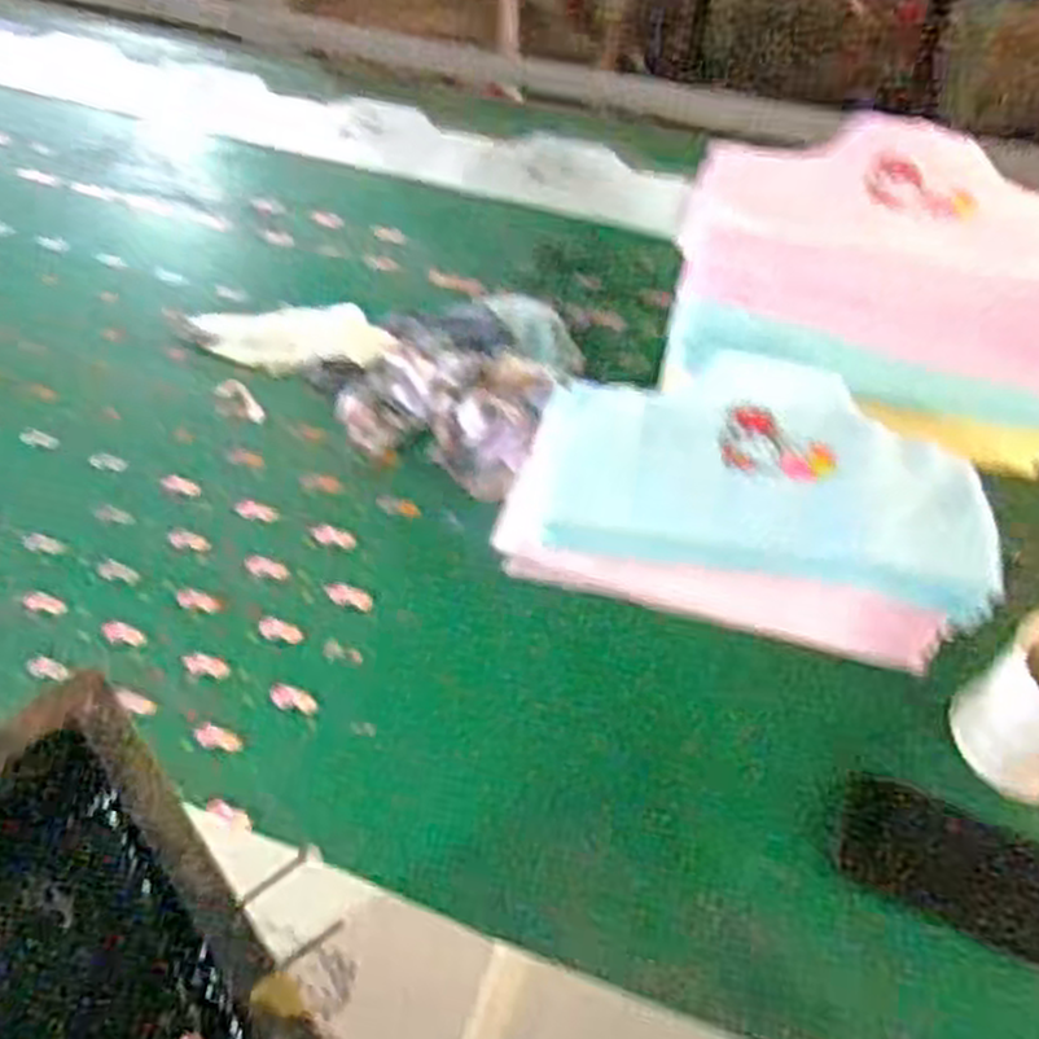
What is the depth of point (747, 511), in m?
0.734
